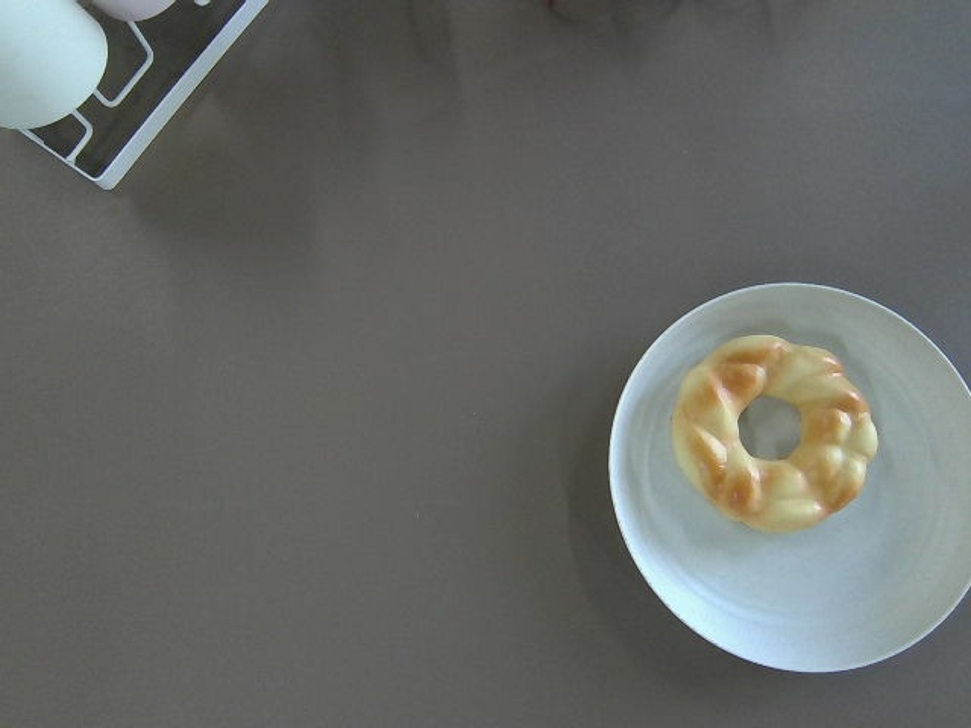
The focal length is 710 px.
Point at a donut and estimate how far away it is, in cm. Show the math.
Location: (777, 496)
Endpoints: (716, 350), (828, 514)
Size in pixels = √((828 - 716)² + (514 - 350)²) = 199 px
Physical size ≈ 10.0 cm
Distance = focal length · physical size / size in pixels = 710 · 10.0 / 199 = 35.7 cm
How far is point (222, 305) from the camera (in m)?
0.413
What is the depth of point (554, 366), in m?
0.401
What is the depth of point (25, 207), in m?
0.429
